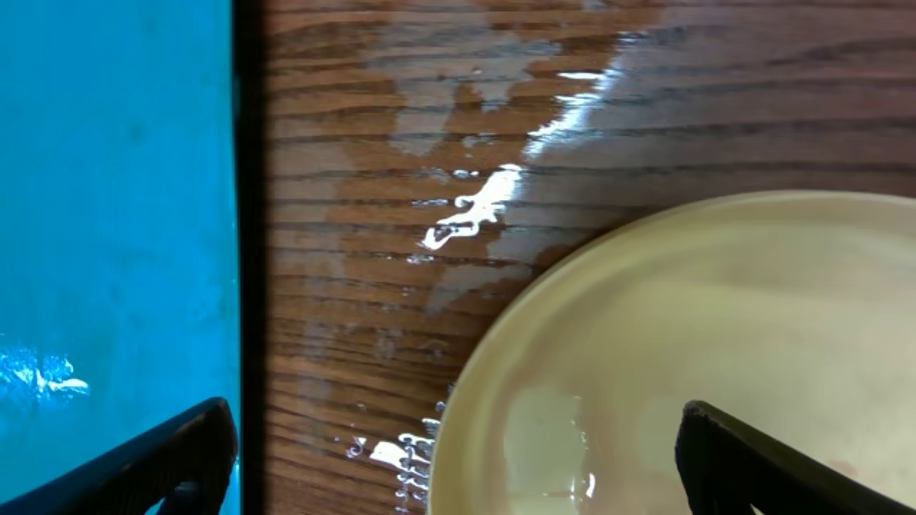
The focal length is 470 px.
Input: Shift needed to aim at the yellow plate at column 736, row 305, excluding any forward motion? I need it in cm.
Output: Right by 8.1 centimeters and up by 0.3 centimeters.
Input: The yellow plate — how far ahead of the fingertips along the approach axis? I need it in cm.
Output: 4.3 centimeters.
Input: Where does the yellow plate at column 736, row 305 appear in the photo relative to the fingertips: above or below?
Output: Above.
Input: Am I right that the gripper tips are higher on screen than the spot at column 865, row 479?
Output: Yes.
